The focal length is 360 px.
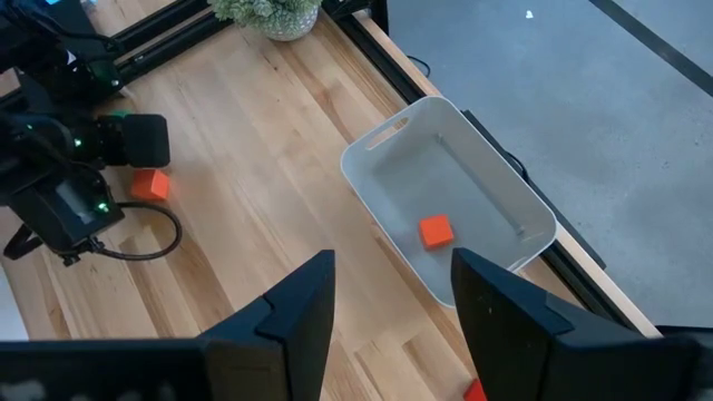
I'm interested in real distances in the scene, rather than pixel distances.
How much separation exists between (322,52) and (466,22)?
135.4 cm

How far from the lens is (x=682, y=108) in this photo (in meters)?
1.426

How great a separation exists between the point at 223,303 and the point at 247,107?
0.264 m

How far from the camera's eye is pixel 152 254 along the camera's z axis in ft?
1.450

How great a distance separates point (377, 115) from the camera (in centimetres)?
48.7

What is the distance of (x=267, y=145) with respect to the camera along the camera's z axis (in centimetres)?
48.3

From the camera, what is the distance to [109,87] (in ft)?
1.662

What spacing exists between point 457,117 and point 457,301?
0.335m

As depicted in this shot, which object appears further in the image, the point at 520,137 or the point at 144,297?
the point at 520,137

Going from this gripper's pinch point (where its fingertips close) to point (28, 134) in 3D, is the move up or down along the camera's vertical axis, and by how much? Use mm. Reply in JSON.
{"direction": "up", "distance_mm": 70}

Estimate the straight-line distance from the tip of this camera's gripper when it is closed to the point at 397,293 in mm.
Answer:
319

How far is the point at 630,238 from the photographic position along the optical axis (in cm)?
128.2

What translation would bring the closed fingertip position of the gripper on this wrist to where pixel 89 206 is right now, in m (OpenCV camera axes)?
(-0.229, -0.015, 0.176)

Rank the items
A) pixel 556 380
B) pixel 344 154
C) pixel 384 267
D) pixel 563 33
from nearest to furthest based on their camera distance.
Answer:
1. pixel 556 380
2. pixel 344 154
3. pixel 384 267
4. pixel 563 33

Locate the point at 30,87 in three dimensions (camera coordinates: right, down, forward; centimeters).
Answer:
(-44.8, -15.4, 48.2)

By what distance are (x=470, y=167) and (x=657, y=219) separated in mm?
1270

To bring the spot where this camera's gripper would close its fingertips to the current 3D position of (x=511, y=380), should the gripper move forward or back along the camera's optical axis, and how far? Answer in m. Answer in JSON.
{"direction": "back", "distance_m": 0.037}

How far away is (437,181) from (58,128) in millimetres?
381

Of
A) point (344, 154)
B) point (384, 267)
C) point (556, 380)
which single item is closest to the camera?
point (556, 380)

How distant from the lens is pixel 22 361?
0.117 ft

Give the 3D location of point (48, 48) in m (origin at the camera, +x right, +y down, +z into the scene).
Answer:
(-0.396, -0.193, 0.451)

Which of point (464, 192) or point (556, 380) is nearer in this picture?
point (556, 380)

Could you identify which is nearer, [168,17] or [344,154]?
[344,154]

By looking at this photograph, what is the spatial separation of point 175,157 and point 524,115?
4.469ft

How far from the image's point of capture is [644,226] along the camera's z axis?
1291mm

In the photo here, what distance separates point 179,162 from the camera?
0.484 metres

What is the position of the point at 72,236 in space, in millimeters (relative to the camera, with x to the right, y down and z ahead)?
(-226, 27, 278)
